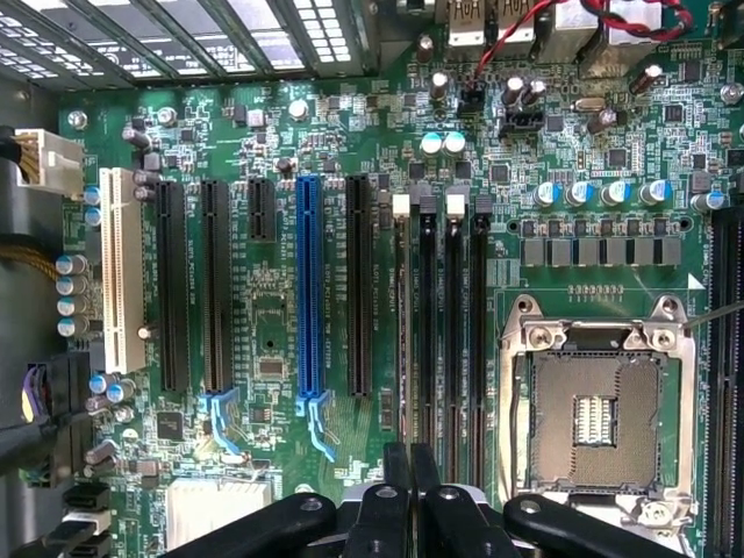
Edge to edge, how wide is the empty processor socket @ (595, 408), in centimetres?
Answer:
Roughly 4.9cm
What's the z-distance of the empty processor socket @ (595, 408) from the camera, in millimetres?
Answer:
Roughly 186mm
